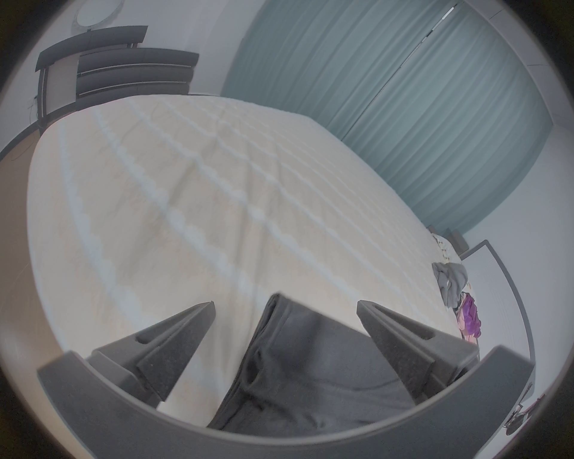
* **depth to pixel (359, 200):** 412 mm
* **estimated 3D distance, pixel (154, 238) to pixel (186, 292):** 55 mm
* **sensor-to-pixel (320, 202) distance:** 281 mm
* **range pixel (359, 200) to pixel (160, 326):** 466 mm
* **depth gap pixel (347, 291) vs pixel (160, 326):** 136 mm
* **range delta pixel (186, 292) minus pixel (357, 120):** -1061 mm
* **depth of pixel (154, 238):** 107 mm
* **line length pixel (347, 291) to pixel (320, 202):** 162 mm
